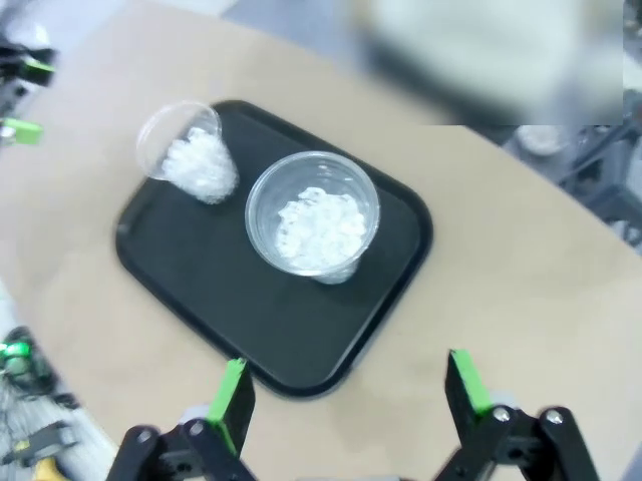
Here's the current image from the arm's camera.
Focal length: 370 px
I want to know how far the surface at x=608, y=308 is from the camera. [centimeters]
Depth: 30.2 centimeters.
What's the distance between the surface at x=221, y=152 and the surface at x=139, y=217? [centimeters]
It comes to 18.6 centimeters.
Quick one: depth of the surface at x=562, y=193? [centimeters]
About 34.5 centimeters.
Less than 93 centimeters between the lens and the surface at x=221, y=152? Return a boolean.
true
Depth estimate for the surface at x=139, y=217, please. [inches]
Estimated at 18.7 inches.
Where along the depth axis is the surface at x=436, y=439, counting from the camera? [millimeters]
The surface at x=436, y=439 sits about 319 millimeters away.
